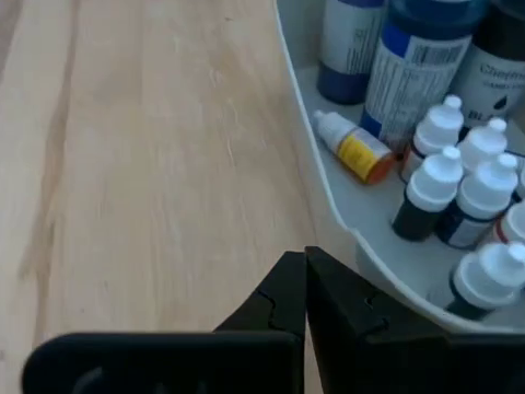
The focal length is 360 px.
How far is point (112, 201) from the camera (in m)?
0.183
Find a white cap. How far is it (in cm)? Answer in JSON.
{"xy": [432, 187], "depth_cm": 13.6}
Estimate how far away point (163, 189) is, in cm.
18.7
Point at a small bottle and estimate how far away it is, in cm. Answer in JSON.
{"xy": [363, 153], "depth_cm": 17.3}
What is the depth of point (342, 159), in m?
0.182
